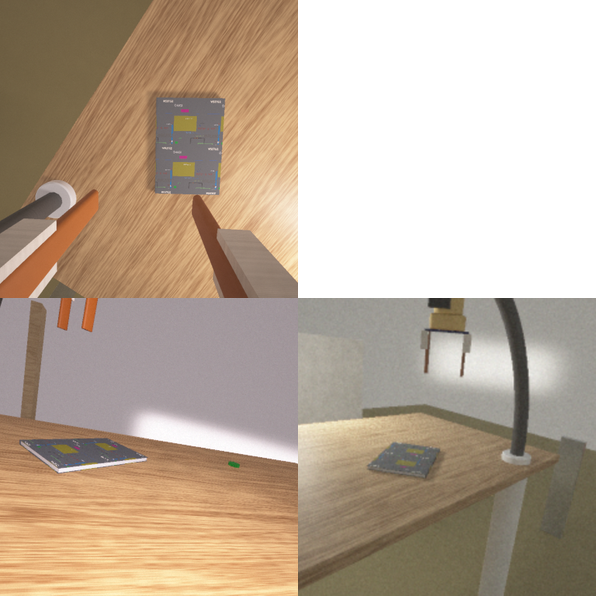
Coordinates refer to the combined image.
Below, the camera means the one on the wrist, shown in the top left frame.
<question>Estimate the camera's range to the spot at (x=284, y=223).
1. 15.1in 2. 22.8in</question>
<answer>1.</answer>
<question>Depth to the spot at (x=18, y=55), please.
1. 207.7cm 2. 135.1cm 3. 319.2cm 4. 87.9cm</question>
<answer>2.</answer>
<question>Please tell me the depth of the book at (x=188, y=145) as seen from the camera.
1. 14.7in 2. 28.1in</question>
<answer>1.</answer>
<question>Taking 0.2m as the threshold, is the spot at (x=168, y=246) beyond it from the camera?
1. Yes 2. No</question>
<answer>1.</answer>
